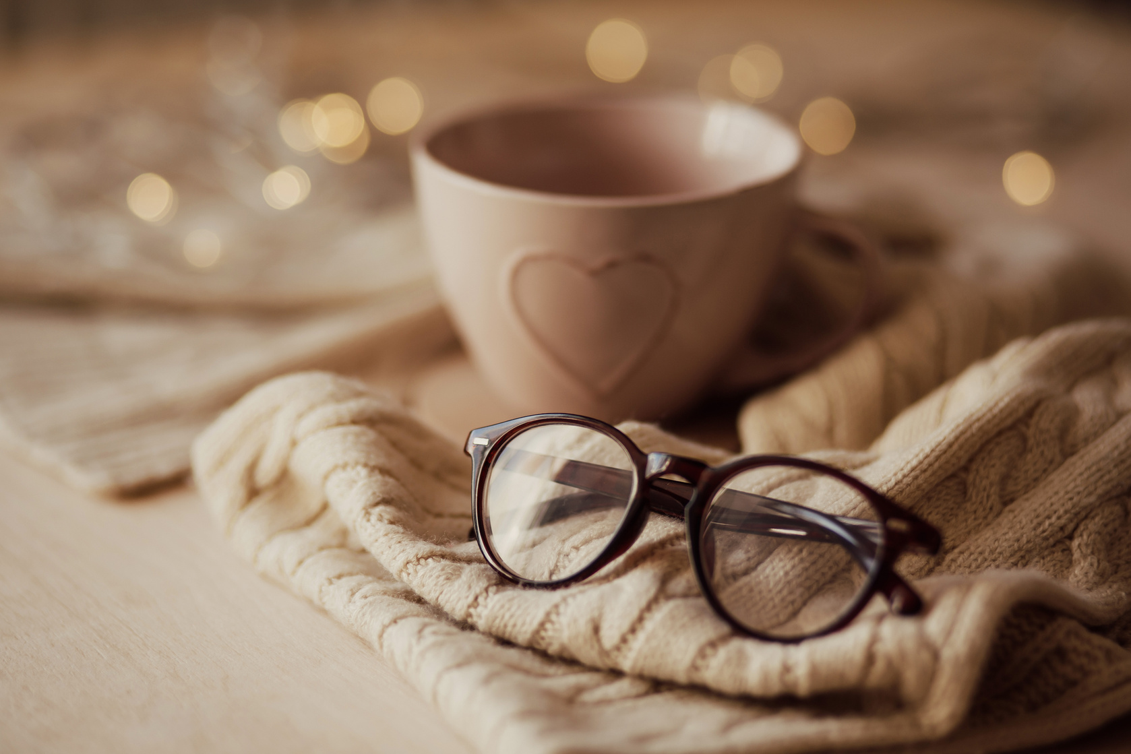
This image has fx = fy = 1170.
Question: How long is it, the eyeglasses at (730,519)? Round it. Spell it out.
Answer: thirteen centimetres

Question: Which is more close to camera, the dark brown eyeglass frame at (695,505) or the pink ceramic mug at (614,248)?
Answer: the dark brown eyeglass frame

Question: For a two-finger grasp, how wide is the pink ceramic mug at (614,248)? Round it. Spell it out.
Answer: eleven centimetres

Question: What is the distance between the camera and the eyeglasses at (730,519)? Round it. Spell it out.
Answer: thirty-two centimetres

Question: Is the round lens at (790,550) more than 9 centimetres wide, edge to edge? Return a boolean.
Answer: false

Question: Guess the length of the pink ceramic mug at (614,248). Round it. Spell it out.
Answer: fifteen centimetres

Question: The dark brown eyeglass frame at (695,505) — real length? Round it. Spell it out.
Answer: thirteen centimetres

